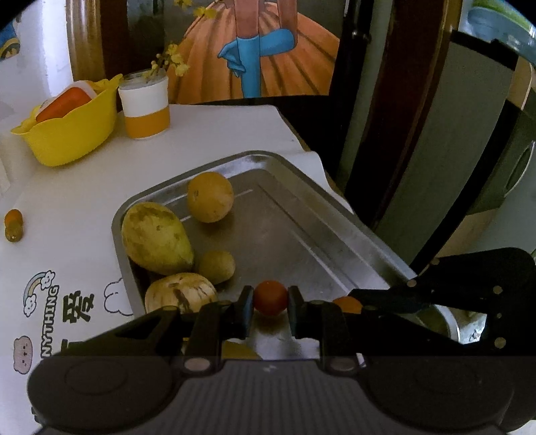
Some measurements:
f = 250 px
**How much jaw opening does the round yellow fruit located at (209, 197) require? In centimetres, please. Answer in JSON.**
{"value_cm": 4.4}

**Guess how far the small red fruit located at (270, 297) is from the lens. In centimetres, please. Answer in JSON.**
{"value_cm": 15.3}

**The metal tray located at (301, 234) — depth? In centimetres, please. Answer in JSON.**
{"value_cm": 23.0}

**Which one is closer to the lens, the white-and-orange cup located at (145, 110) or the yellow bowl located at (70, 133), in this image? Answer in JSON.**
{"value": "yellow bowl"}

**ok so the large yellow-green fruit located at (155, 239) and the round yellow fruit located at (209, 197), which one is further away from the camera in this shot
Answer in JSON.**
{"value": "round yellow fruit"}

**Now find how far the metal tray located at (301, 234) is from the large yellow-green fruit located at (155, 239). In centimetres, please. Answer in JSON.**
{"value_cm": 12.9}

